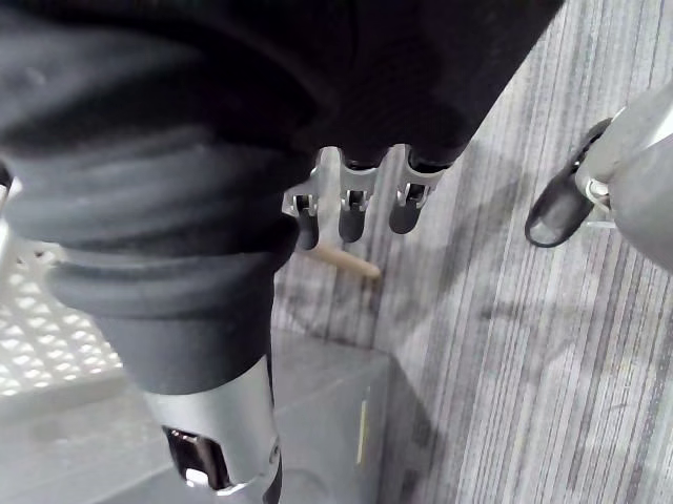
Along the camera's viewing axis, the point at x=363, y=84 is 2.6 inches out.
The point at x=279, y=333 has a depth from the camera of 25.4 inches.
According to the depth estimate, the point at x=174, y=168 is 1.8 inches from the camera.
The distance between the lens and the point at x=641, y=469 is 18.5 inches.
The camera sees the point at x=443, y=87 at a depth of 2.9 inches.
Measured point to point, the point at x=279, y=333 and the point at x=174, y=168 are 24.6 inches apart.
